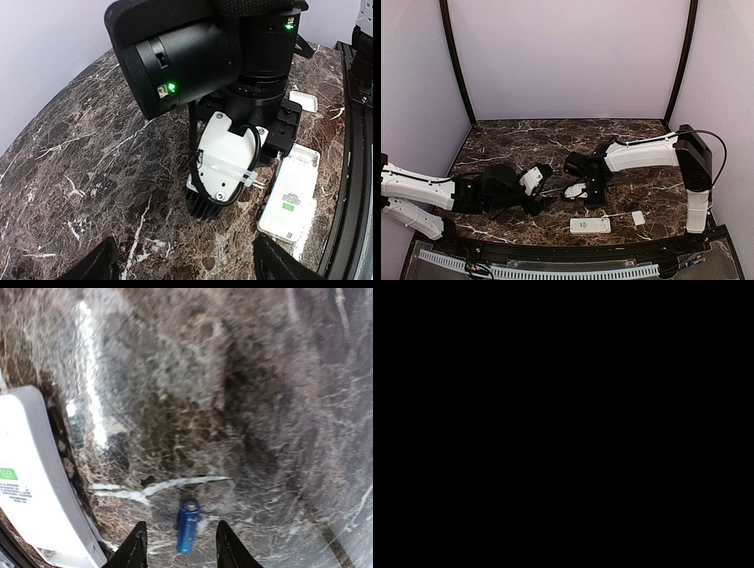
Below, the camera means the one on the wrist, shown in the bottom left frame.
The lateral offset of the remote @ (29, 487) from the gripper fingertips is 0.072 m to the left.
